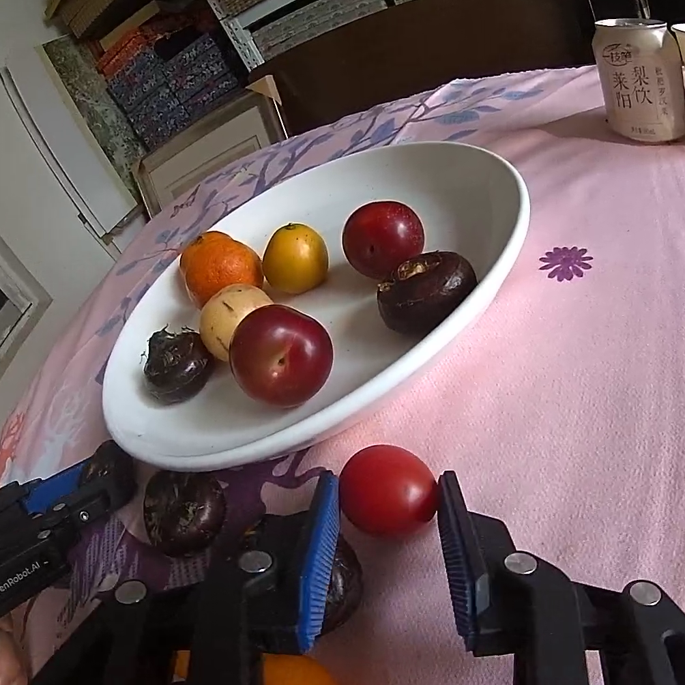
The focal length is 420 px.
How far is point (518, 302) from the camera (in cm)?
17.4
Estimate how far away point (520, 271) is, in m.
0.186
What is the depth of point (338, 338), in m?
0.197
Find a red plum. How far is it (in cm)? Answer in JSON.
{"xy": [387, 495], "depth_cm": 11.8}
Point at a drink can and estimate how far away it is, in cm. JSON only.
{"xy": [638, 84], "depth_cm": 19.0}
